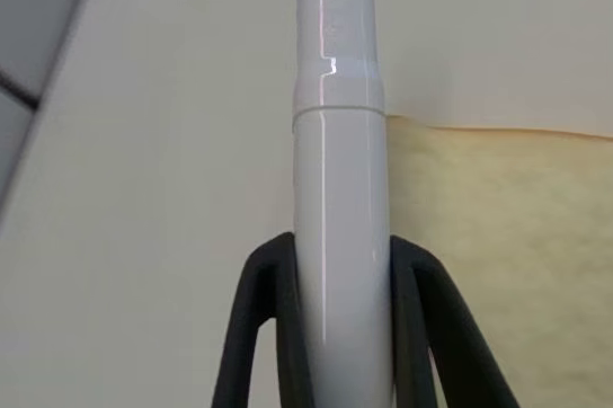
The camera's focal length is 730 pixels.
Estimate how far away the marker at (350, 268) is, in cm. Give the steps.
True size: about 1.5 cm
Edges: (298, 271), (388, 267)
Size in pixels = sqrt((388 - 298)^2 + (271 - 267)^2) = 90 px
Distance from the camera = focal length * true size / size in pixels = 730 * 1.5 / 90 = 12.2 cm
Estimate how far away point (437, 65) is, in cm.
19.7
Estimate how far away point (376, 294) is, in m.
0.12
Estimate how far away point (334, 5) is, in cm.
13.2
